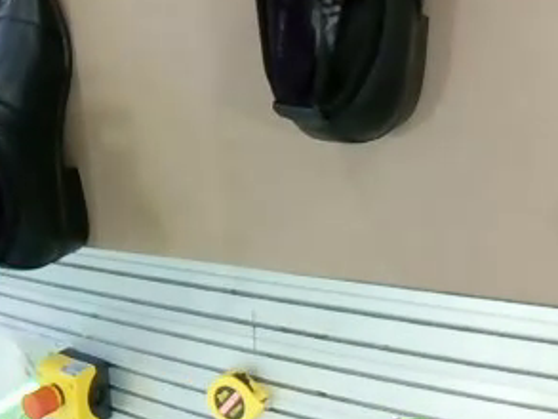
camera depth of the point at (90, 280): 80.2 cm.
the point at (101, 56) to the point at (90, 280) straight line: 34.6 cm.
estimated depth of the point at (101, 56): 54.1 cm.
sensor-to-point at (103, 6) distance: 52.8 cm.
